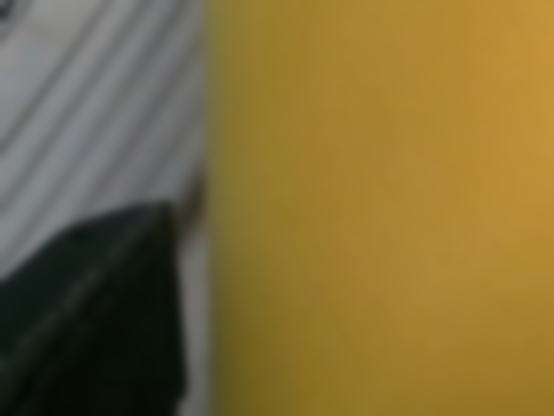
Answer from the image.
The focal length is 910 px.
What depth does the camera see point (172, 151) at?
125 millimetres.

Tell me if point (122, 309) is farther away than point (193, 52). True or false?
False.

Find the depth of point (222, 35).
86 millimetres.

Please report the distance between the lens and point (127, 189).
126 millimetres.

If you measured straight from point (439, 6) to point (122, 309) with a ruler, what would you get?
44 millimetres.

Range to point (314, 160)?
83 millimetres.

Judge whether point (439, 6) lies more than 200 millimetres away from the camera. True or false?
False.

